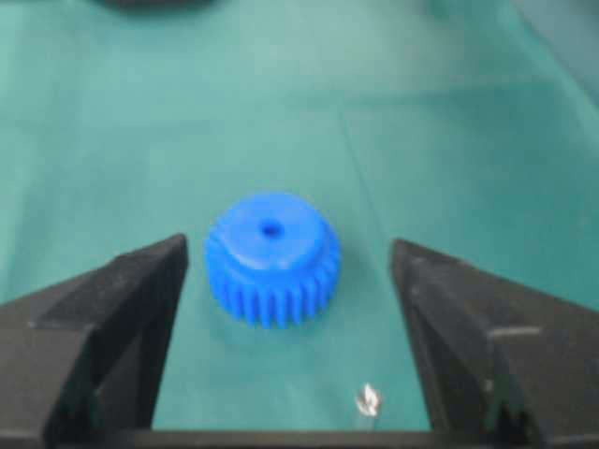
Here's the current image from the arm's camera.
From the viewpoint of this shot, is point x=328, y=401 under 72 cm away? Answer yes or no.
yes
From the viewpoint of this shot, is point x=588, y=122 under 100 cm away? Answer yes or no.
yes
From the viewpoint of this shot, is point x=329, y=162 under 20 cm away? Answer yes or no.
no
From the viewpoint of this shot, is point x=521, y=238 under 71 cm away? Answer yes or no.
yes
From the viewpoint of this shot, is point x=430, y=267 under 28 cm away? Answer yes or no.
yes
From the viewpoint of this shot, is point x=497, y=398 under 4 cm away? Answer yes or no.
no
